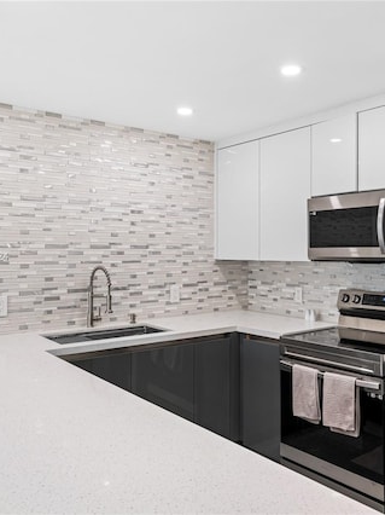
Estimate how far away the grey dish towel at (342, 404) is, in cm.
239.3
